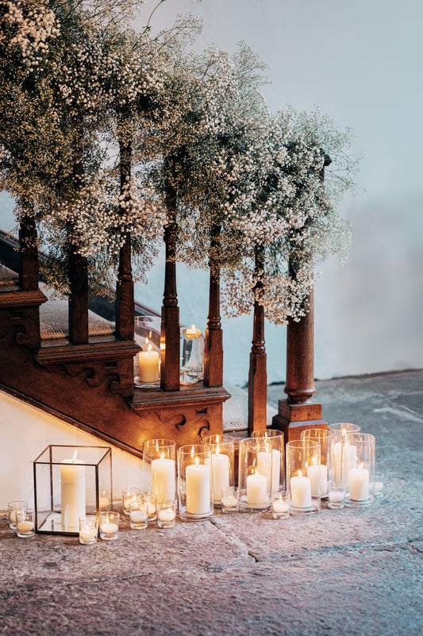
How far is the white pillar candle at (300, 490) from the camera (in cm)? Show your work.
Endpoints: (299, 475), (301, 509)
Real span ≈ 10.8 cm
Span in pixels = √((301 − 299)² + (509 − 475)²) = 34 px
Focal length ≈ 700 px
Depth = focal length × real span ÷ span in pixels = 700 × 10.8 ÷ 34 = 222.4 cm
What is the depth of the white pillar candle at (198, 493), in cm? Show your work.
Endpoints: (198, 464), (198, 516)
Real span ≈ 16.1 cm
Span in pixels = 516 − 464 = 52 px
Depth = focal length × real span ÷ span in pixels = 700 × 16.1 ÷ 52 = 216.7 cm
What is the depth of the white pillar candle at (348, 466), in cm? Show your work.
Endpoints: (347, 441), (346, 488)
Real span ≈ 15.9 cm
Span in pixels = √((347 − 346)² + (488 − 441)²) = 47 px
Depth = focal length × real span ÷ span in pixels = 700 × 15.9 ÷ 47 = 236.8 cm
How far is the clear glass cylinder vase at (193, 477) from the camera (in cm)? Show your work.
Endpoints: (192, 444), (196, 519)
Real span ≈ 23.7 cm
Span in pixels = √((196 − 192)² + (519 − 444)²) = 75 px
Depth = focal length × real span ÷ span in pixels = 700 × 23.7 ÷ 75 = 221.2 cm
